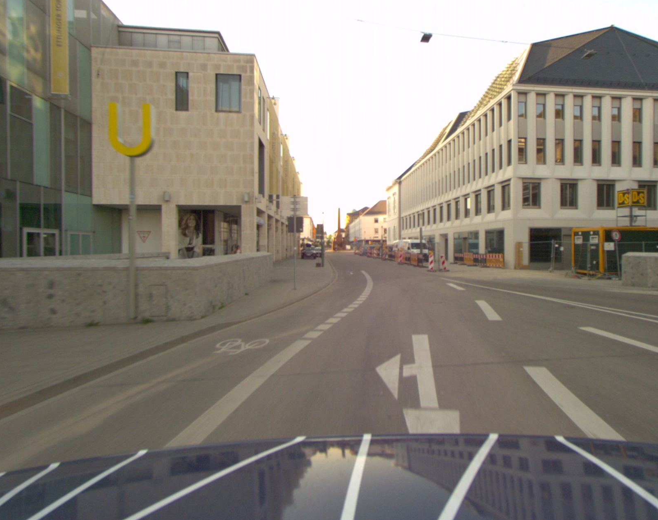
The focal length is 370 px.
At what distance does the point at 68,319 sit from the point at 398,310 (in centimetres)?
697

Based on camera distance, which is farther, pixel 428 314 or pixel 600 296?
pixel 600 296

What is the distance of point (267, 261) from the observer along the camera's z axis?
1683cm

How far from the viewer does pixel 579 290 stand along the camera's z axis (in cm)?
1329

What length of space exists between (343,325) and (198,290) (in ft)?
9.98

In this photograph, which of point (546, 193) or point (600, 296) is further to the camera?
point (546, 193)

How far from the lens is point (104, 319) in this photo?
773 cm

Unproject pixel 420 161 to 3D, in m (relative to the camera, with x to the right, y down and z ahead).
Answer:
(13.67, -14.45, 53.09)

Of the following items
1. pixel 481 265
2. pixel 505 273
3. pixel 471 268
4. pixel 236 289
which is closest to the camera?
pixel 236 289

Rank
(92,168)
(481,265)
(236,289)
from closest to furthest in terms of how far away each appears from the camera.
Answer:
(236,289)
(92,168)
(481,265)

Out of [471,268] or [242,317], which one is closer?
[242,317]

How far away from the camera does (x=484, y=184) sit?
30104mm

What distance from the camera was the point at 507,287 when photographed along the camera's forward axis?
1459 centimetres

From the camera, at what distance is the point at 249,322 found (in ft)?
28.2

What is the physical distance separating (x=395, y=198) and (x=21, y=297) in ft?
208

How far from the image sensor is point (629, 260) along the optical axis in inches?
549

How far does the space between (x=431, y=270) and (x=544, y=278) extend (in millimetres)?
7324

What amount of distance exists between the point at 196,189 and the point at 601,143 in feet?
94.3

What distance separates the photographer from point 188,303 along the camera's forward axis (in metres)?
7.68

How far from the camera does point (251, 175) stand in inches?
974

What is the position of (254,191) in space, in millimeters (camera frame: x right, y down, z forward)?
(-4624, -4478, 24791)

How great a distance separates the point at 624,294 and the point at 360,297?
9412 mm

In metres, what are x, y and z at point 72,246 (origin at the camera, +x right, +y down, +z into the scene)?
(-14.43, -0.81, 23.12)
